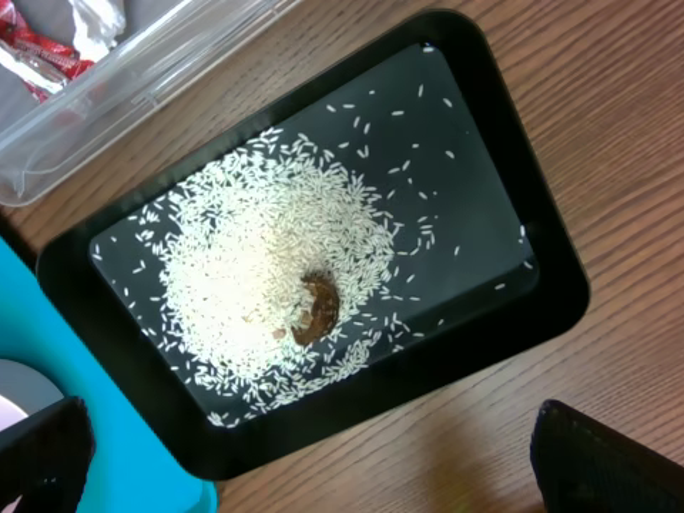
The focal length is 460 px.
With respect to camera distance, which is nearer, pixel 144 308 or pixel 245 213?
pixel 245 213

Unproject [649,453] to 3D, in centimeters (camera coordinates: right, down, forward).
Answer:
(4.6, 3.0, 7.3)

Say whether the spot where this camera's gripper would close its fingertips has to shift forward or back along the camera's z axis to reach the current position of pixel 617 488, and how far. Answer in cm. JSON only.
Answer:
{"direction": "back", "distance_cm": 2.2}

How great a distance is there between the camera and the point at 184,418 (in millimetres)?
315

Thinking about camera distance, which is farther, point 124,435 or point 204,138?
point 124,435

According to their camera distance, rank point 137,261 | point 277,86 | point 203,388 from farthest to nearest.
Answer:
point 203,388 > point 137,261 > point 277,86

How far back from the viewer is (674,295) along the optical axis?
30.9cm

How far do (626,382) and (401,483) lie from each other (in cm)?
17.5

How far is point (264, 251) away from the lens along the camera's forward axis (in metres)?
0.28

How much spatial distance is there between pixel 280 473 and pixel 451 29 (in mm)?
320

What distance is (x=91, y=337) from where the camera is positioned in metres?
0.27

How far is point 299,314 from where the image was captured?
289 millimetres

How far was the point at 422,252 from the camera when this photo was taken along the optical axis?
29.1 centimetres

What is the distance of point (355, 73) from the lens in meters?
0.26

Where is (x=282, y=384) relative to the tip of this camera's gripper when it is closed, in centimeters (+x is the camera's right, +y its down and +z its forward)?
(-3.5, 5.4, 22.5)

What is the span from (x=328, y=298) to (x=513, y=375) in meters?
0.15

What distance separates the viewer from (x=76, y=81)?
0.530ft

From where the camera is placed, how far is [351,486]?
356 mm

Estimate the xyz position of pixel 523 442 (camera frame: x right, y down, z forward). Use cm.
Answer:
(13.1, 13.5, 34.5)

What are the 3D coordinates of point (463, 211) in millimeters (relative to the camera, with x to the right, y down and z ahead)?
(73, -27, 283)

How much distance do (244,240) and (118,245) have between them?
8.2 centimetres

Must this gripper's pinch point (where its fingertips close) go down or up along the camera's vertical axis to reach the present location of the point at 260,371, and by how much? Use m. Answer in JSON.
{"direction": "down", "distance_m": 0.045}

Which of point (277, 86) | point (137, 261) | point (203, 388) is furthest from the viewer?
point (203, 388)

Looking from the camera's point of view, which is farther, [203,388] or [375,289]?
[203,388]

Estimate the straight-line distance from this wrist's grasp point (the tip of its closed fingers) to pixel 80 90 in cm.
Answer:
14.8

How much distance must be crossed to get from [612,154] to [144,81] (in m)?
0.27
